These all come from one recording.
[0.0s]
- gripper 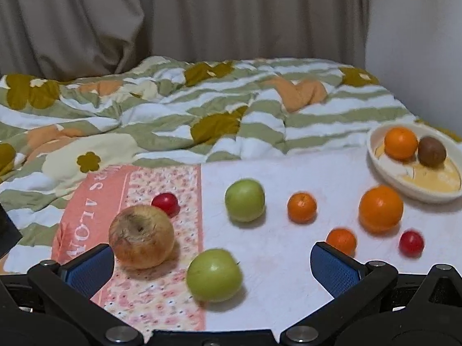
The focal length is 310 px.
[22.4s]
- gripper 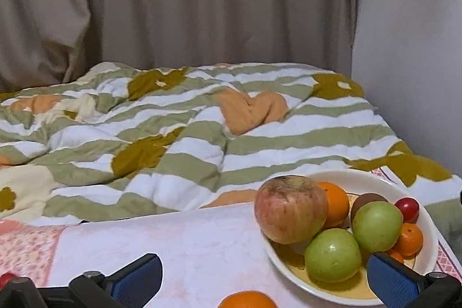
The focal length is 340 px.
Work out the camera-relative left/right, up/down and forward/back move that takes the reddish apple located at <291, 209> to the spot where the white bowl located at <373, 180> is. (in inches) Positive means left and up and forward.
[-4.6, 1.0, 4.8]
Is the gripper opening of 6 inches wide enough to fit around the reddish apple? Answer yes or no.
yes
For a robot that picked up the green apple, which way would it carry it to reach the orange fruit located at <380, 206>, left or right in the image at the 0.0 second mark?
right
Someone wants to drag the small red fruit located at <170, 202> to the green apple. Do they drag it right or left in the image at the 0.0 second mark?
right
